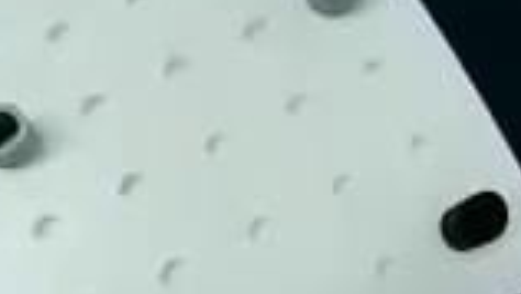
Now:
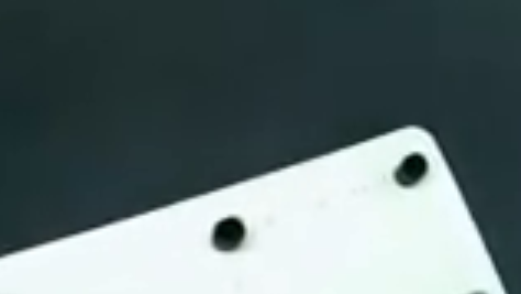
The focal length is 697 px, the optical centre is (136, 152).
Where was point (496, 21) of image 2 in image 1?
out of view
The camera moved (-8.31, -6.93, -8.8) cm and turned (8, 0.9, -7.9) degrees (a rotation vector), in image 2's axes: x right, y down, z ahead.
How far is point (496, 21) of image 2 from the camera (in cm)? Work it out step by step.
Match in image 1: out of view, so can't triangulate
Depth by eye: about 31.0 cm
